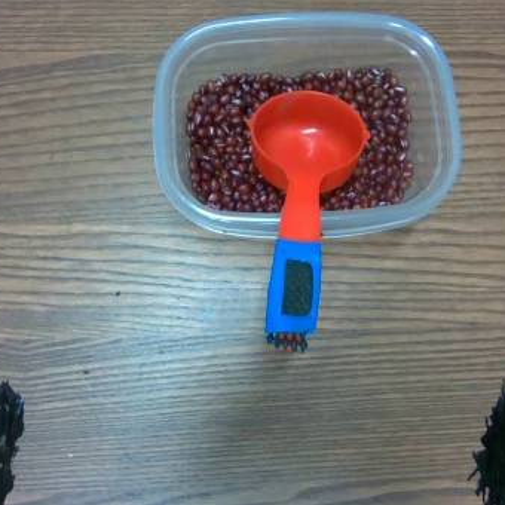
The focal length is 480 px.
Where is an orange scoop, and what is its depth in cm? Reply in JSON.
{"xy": [311, 135], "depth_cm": 29.5}
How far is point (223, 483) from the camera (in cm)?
28.8
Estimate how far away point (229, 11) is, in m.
0.339
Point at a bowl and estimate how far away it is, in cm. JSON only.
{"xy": [284, 45], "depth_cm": 27.0}
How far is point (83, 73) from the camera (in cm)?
32.8
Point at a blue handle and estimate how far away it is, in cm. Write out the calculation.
Position in the image: (294, 277)
Edges: (290, 333), (298, 242)
Span in pixels = sqrt((298 - 290)^2 + (333 - 242)^2) = 91 px
True span ≈ 4.3 cm
Distance from the camera = focal length * true span / span in pixels = 480 * 4.3 / 91 = 22.7 cm
